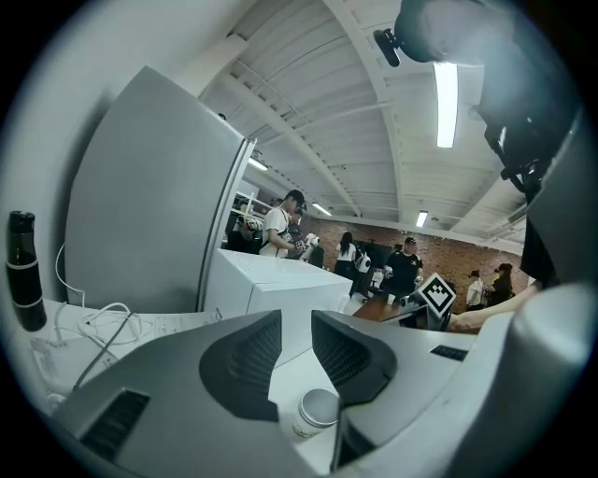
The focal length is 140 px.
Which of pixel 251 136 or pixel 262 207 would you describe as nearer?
pixel 251 136

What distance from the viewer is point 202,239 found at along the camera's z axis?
19.11 inches

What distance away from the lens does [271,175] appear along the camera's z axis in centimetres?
387.5

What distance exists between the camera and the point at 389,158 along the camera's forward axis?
2.08 metres

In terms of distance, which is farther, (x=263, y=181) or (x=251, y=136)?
(x=263, y=181)

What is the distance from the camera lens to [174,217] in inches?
15.10

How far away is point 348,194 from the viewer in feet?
12.93

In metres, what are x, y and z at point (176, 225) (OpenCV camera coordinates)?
(-0.422, -0.048, 0.394)

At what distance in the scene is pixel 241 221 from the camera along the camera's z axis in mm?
1812

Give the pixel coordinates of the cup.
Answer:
(315, 412)

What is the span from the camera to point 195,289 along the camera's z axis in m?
0.49

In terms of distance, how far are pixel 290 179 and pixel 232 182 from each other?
12.879ft

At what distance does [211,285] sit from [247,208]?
3205 millimetres

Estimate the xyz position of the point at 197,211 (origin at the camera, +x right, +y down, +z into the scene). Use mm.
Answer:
(-373, -103, 449)

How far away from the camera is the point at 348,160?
2.55 meters

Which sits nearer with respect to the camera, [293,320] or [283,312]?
[283,312]

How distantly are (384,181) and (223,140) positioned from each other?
3.36 metres

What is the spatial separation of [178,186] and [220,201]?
0.552 feet
